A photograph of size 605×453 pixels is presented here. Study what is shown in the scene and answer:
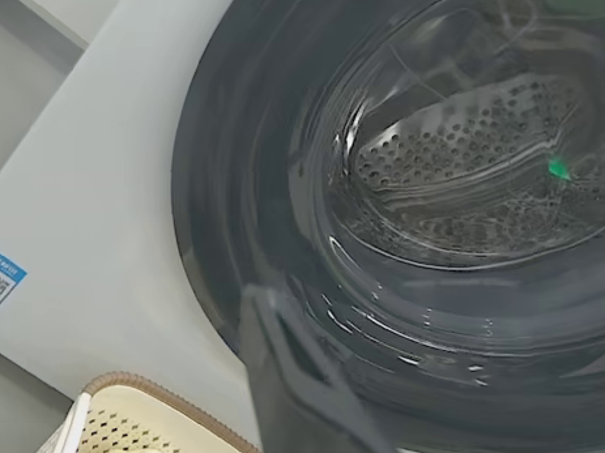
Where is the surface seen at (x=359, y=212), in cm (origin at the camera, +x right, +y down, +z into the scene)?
(4.3, -1.1, 55.6)

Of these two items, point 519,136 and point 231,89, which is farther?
point 519,136

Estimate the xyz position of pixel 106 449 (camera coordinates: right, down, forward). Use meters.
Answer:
(-0.177, 0.210, 0.577)

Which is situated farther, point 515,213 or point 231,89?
point 515,213

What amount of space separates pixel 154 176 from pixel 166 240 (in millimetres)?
60

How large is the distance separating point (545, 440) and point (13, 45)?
94.1cm

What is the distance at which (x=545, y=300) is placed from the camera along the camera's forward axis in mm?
592

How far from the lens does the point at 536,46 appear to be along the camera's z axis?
476mm

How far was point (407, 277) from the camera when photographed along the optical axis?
0.593 m

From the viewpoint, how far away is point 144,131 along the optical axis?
462 mm

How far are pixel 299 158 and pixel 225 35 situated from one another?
0.116 m

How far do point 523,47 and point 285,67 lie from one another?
16.0 centimetres

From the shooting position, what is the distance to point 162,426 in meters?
0.587

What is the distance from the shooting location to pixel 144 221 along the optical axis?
50.6 cm

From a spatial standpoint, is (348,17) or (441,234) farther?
(441,234)

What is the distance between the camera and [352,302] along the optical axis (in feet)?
1.829

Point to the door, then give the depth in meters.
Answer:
(586,119), 0.517 meters

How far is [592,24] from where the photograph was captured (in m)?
0.464
